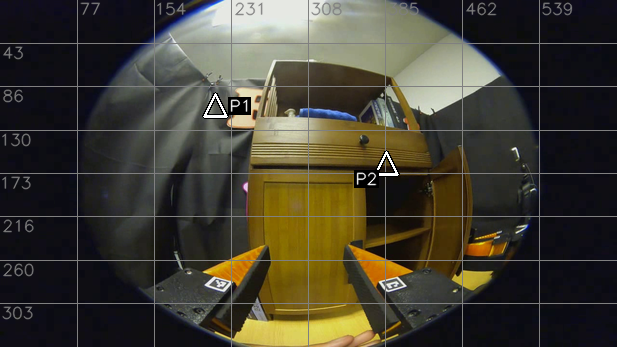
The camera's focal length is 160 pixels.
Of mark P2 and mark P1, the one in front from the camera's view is mark P2.
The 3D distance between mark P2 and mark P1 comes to 91.4 centimetres.
